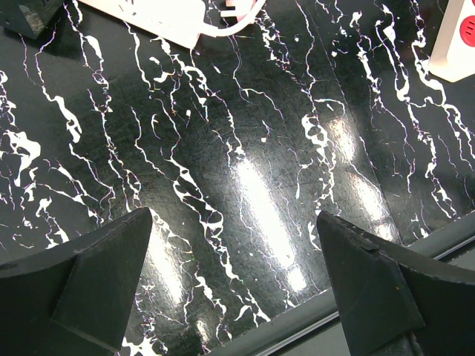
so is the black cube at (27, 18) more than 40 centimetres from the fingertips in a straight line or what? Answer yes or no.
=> no
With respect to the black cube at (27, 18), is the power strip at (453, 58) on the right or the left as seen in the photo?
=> right
